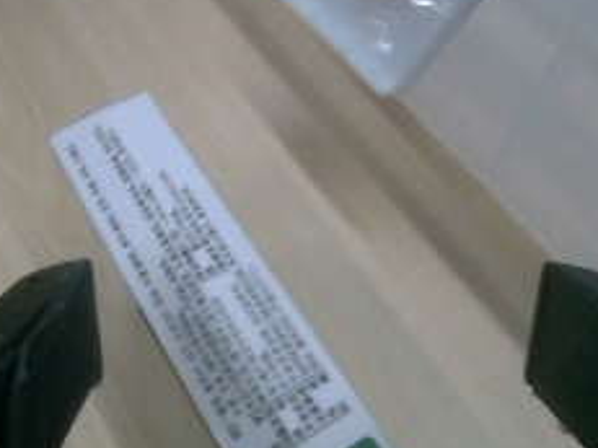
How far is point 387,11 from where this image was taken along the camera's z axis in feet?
0.615

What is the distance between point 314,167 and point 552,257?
9.9 cm

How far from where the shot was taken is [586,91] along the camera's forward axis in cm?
26.0

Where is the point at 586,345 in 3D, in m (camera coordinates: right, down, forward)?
(0.043, 0.018, 0.086)

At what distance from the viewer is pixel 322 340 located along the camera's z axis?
0.203 m

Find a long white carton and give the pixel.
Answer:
(231, 358)

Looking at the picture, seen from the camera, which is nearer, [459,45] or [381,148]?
[381,148]

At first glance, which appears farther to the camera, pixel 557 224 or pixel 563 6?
pixel 563 6

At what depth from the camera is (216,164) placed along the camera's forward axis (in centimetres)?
23.7

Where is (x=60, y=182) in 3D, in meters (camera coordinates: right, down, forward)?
(-0.101, -0.018, 0.232)

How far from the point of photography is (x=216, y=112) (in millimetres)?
250

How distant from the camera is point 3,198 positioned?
0.749 feet

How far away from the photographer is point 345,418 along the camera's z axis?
0.338 feet

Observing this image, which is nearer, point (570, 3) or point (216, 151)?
point (216, 151)

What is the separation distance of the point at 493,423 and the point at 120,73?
214 millimetres

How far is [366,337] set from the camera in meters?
0.204

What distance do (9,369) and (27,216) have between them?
0.179 metres
